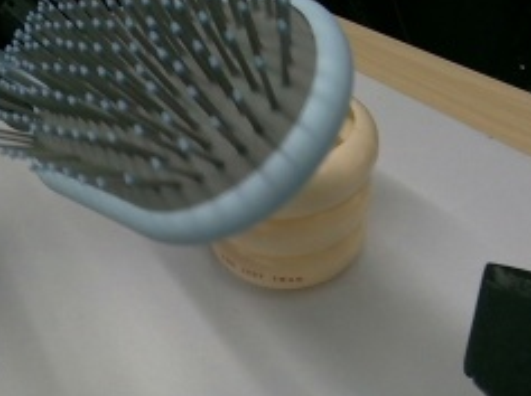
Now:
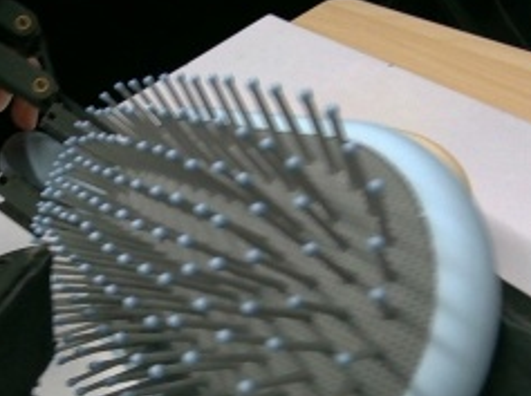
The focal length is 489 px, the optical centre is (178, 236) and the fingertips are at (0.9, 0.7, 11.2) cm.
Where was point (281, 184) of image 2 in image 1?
[233, 24]
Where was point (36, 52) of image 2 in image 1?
out of view
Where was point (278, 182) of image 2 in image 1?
[232, 23]
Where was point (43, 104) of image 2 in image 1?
out of view
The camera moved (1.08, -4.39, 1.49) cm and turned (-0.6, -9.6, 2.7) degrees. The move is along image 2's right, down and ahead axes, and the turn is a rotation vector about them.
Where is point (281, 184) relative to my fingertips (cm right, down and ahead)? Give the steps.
In image 1: (233, 24)
Lens distortion: small
Corrected for the turn = (233, 24) rotated by (0.6, 9.6, -2.7) degrees = (308, 7)
Parallax in y = 7 - 184 = -177 px
Pixels from centre = 7 - 236 = -229 px
Depth = (focal length * move down - pixels from centre * move ahead) / parallax = (489 * (-4.39) - (-229) * 1.49) / (-177) = (-2146.71 - (-341.21)) / (-177) = -1805.5 / (-177) = 10.2 cm
Right of the camera = (x - centre x) * depth / focal length = (281 - 178) * 10.2 / 489 = 2.1 cm
Down from the camera = (y - centre y) * depth / focal length = (184 - 236) * 10.2 / 489 = -1.1 cm
From the fingertips = (right, down, depth) - fingertips = (2.1, -1.1, 10.2) - (0.9, 0.7, 11.2) = (1.2, -1.8, -1.0) cm
Between the fingers? no
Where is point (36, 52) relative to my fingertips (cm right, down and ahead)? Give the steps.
In image 1: out of view, so can't triangulate
Depth by eye ≈ 17.7 cm
Right of the camera = (x - centre x) * depth / focal length = (36 - 178) * 17.7 / 489 = -5.1 cm
Down from the camera = (y - centre y) * depth / focal length = (52 - 236) * 17.7 / 489 = -6.7 cm
From the fingertips = (right, down, depth) - fingertips = (-5.1, -6.7, 17.7) - (0.9, 0.7, 11.2) = (-6.0, -7.4, 6.5) cm
Between the fingers? no
